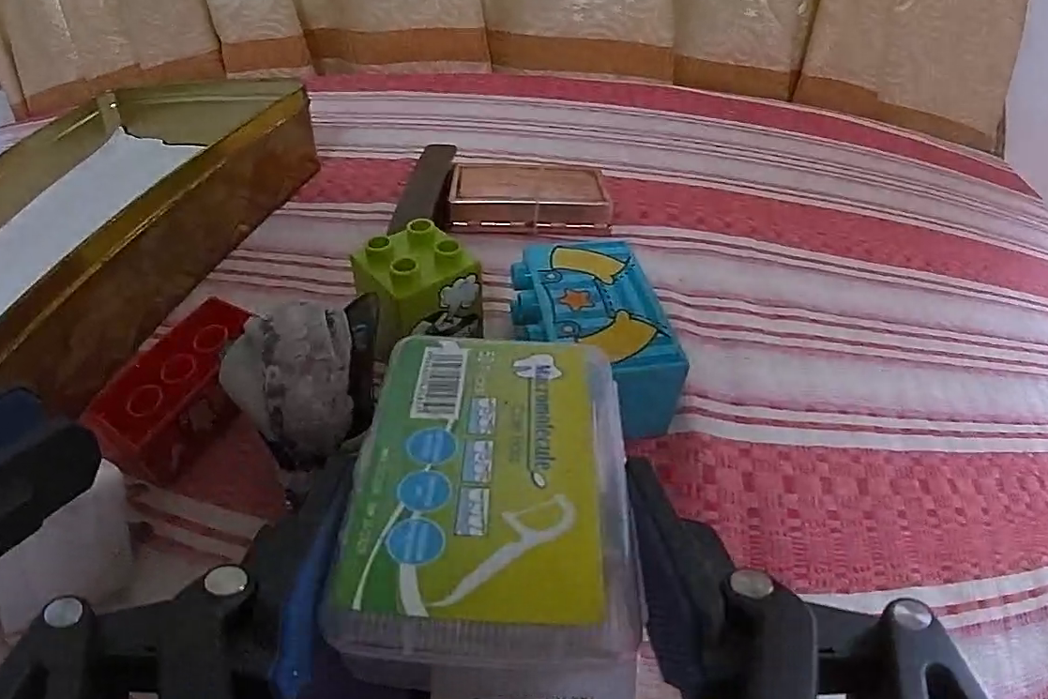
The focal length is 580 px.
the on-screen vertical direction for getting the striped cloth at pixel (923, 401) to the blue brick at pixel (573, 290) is up
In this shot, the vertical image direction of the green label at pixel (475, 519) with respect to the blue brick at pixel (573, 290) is down.
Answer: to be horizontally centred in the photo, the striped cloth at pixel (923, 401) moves left.
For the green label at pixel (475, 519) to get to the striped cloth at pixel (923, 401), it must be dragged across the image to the right.
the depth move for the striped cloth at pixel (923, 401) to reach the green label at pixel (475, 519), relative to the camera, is closer
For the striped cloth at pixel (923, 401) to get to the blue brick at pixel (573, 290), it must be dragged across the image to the left.
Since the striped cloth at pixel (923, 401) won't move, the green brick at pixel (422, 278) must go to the right in the image to meet it.
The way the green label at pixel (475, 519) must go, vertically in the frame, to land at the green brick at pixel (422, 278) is up.
